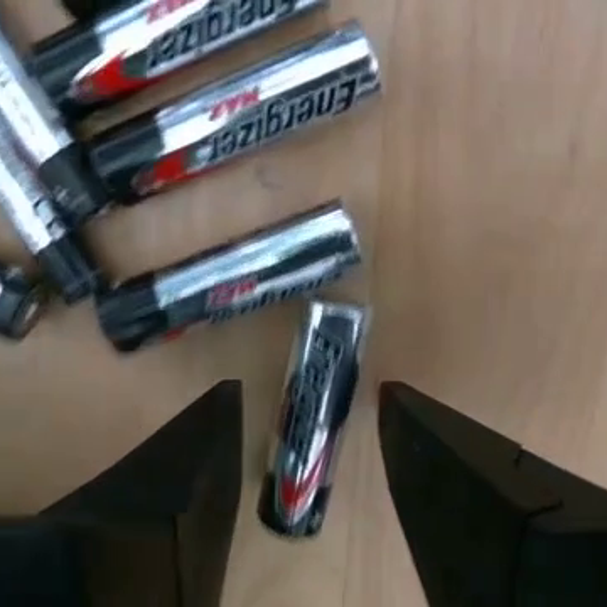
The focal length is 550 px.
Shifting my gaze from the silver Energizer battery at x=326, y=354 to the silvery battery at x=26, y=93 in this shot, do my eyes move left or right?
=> Left
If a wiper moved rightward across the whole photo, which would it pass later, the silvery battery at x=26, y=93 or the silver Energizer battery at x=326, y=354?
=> The silver Energizer battery
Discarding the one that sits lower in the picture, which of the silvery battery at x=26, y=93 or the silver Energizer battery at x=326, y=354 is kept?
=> The silvery battery
